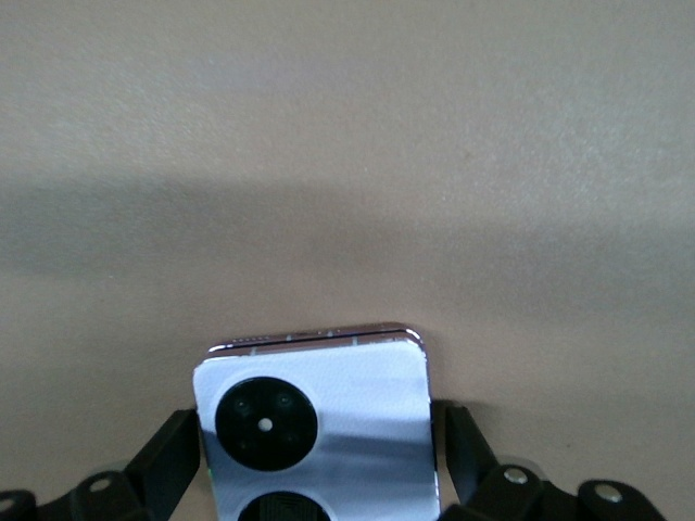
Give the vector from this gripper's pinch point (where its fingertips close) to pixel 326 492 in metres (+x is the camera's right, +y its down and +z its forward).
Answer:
(0.003, 0.012, -0.034)

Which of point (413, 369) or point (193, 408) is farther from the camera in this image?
point (193, 408)

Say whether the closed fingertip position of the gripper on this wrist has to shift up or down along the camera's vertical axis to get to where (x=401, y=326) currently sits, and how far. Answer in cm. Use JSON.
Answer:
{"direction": "up", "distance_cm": 3.9}

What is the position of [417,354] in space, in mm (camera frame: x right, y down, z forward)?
(20, 27, 124)

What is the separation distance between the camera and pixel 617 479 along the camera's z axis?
0.146m

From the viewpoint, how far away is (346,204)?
0.133m

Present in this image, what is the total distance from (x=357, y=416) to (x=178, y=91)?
0.373 ft

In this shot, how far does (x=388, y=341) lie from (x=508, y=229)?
0.172 ft

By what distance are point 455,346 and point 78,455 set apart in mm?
139

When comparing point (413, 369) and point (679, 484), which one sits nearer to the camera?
point (413, 369)

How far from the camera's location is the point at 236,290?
0.138m

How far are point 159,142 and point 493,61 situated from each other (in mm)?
106

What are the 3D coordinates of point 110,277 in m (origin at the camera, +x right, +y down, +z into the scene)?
(-0.080, 0.005, 0.139)

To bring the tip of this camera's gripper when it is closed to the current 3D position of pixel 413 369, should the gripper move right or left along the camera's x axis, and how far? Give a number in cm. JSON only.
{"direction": "right", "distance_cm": 2.9}

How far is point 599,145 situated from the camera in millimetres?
129

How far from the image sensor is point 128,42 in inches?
5.01

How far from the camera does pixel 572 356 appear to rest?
0.139 m

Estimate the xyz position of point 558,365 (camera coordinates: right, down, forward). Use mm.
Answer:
(70, 35, 140)

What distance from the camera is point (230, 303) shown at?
0.456 feet

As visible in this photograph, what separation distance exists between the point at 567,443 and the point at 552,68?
124mm

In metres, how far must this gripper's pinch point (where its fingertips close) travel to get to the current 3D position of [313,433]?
0.039

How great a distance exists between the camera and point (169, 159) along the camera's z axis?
13.2cm

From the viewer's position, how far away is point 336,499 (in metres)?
0.130

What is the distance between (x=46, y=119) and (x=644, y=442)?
0.737 ft
